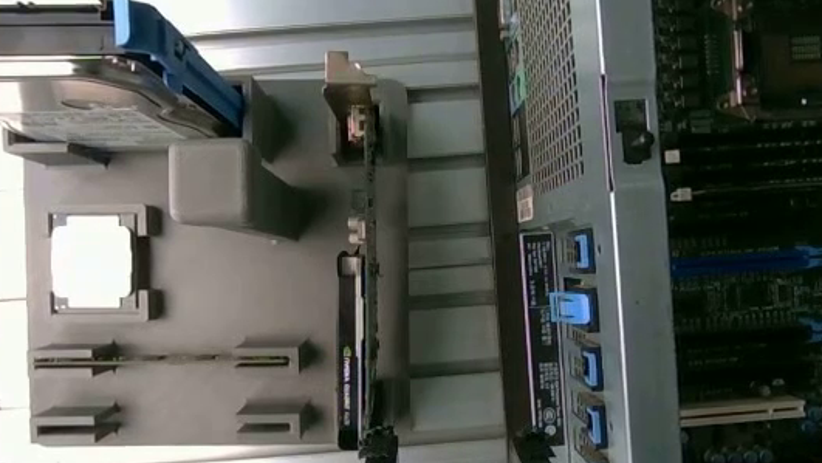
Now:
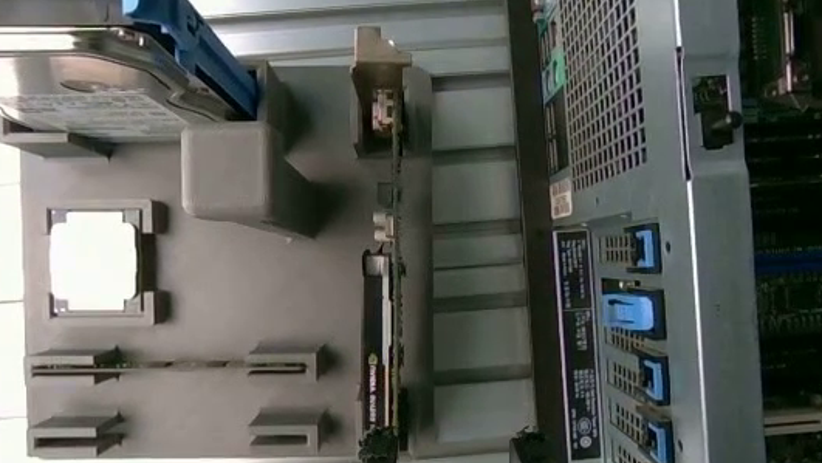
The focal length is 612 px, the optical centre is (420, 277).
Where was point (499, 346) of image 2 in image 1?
[471, 341]
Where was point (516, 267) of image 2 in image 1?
[487, 267]
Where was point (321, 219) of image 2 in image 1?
[304, 222]
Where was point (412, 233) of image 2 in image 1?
[388, 235]
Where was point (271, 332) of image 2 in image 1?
[258, 327]
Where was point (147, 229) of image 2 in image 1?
[142, 232]
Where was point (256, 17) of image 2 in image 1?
[243, 34]
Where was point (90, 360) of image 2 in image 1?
[89, 353]
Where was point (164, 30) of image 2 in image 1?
[153, 58]
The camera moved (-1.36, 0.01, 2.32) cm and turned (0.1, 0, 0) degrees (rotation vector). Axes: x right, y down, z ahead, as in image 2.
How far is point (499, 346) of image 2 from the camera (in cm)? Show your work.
In image 1: (471, 341)
Lens distortion: small
With the camera's turn undone = (471, 341) rotated by (-0.1, 0, 0) degrees = (471, 342)
Shift in x = 471 − 499 = -28 px
Pixels from centre = 471 − 420 = 51 px
Depth = (focal length × move right − pixels from centre × move ahead) ÷ shift = (612 × (-1.36) − 51 × 2.32) ÷ (-28) = (-832.32 − 118.32) ÷ (-28) = -950.64 ÷ (-28) = 34.0 cm
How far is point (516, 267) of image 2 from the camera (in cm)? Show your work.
In image 1: (487, 267)
Lens distortion: small
With the camera's turn undone = (487, 267) rotated by (-0.1, 0, 0) degrees = (487, 268)
Shift in x = 487 − 516 = -29 px
Pixels from centre = 487 − 420 = 67 px
Depth = (focal length × move right − pixels from centre × move ahead) ÷ shift = (612 × (-1.36) − 67 × 2.32) ÷ (-29) = (-832.32 − 155.44) ÷ (-29) = -987.76 ÷ (-29) = 34.1 cm
